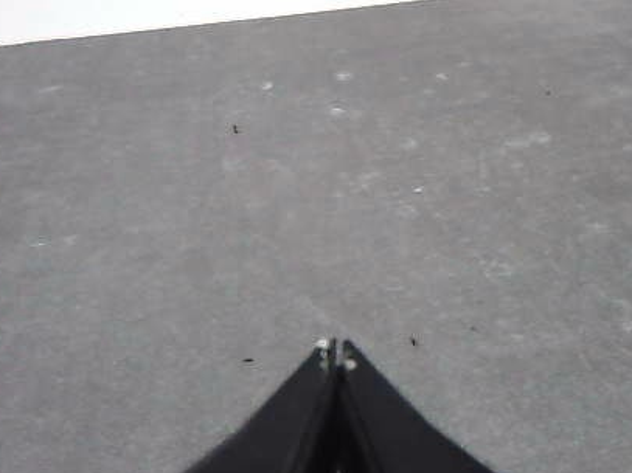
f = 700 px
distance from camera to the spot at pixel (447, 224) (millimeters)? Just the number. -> 390
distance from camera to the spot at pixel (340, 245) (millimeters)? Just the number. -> 381
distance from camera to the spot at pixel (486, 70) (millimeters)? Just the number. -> 578
